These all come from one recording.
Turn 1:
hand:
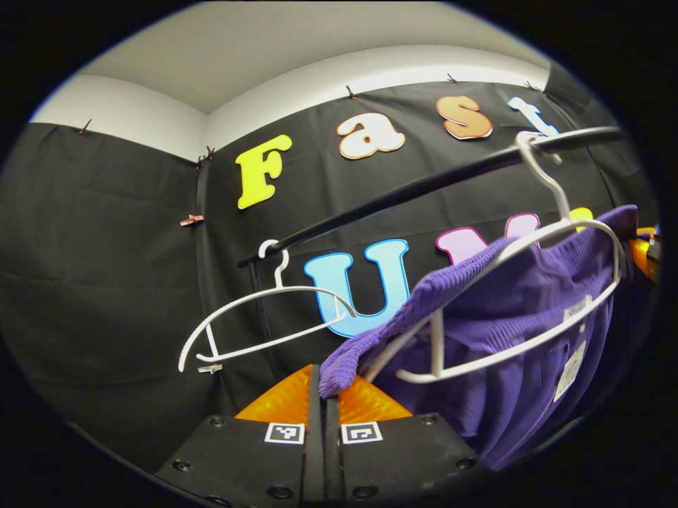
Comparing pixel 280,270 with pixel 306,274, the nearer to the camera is pixel 280,270.
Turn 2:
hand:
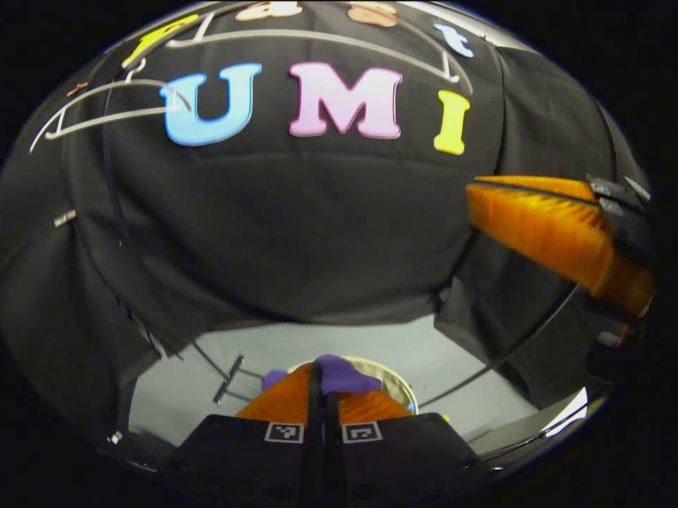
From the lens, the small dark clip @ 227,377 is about 791 mm away.
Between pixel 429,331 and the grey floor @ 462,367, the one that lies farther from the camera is pixel 429,331.
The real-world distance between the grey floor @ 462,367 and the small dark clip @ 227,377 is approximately 1117 mm.
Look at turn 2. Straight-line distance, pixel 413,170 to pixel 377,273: 479 mm.
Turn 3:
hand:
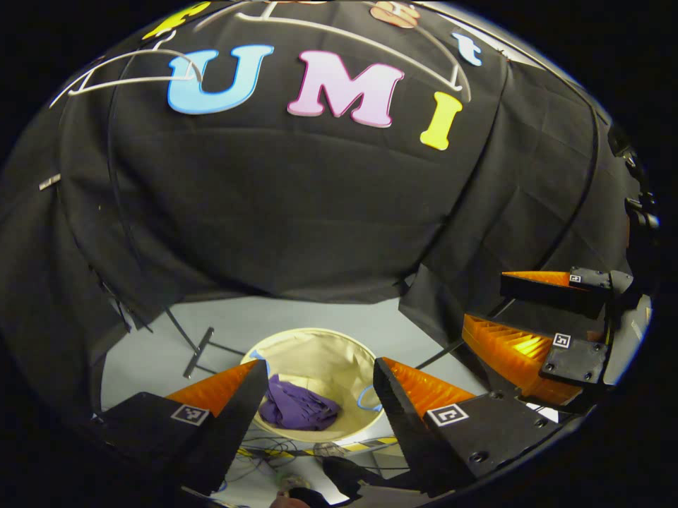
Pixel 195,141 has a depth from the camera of 479 mm.
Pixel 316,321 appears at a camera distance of 1081 mm.
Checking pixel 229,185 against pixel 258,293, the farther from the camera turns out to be pixel 258,293.
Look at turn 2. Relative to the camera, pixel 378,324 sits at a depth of 1099 mm.
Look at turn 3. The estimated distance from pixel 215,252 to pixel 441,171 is 956 mm.
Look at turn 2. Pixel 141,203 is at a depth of 531 mm.
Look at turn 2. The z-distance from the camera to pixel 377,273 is 916 mm.
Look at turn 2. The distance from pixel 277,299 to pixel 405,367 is 694 mm.
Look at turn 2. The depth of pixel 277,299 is 920 mm.
